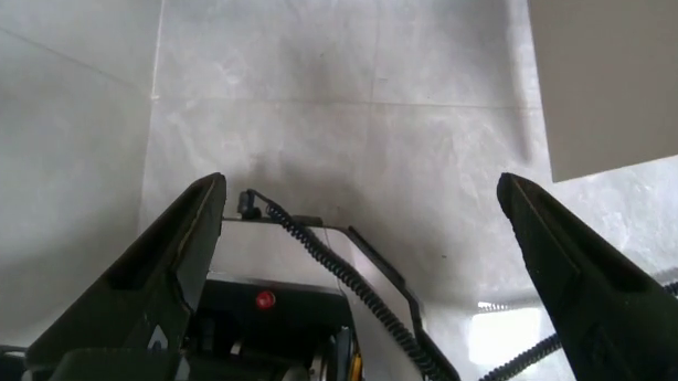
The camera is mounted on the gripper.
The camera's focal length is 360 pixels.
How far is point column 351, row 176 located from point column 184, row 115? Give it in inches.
17.4
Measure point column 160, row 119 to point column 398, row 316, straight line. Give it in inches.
29.3
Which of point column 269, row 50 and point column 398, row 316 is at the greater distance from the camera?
point column 269, row 50
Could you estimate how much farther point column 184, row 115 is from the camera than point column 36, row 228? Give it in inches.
8.3
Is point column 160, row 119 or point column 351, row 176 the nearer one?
point column 351, row 176
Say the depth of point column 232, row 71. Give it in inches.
33.8
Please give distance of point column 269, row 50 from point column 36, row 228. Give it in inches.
23.0
